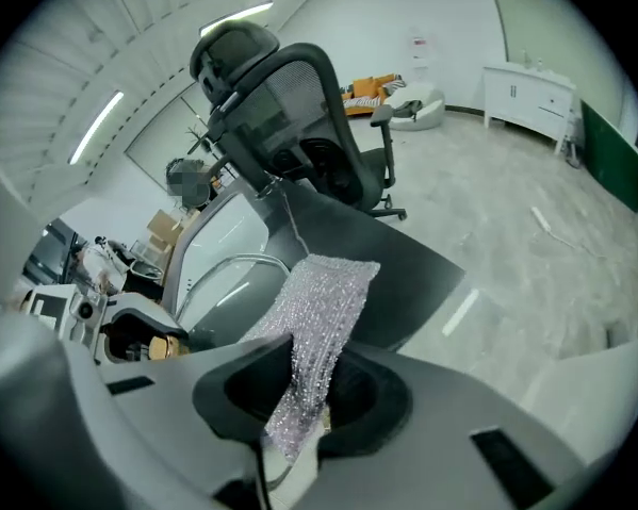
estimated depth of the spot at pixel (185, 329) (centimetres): 20.6
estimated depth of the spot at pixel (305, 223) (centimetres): 22.0
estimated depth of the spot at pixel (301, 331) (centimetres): 9.2
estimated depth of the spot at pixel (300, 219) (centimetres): 22.8
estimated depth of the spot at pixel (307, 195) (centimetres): 25.7
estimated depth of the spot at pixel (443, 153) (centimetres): 121.1
